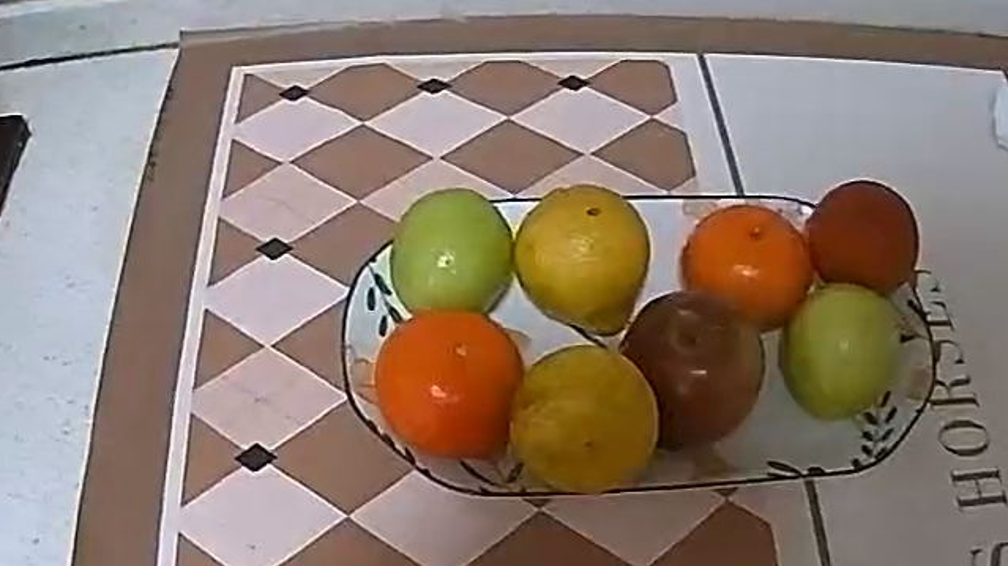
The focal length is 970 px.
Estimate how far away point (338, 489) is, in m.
0.414
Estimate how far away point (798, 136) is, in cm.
54.0
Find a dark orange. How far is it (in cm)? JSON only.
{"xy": [448, 372], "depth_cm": 37.9}
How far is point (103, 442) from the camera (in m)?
0.421
